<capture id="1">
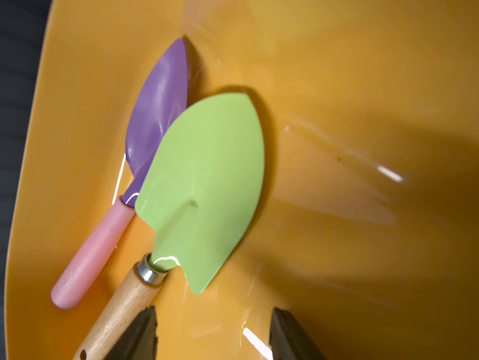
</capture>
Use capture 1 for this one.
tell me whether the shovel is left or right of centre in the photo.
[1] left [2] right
1
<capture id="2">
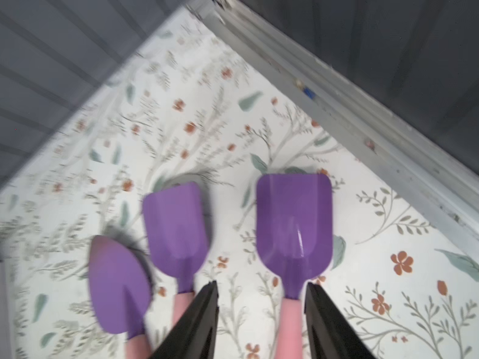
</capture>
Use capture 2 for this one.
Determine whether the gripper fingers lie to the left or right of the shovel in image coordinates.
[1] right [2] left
1
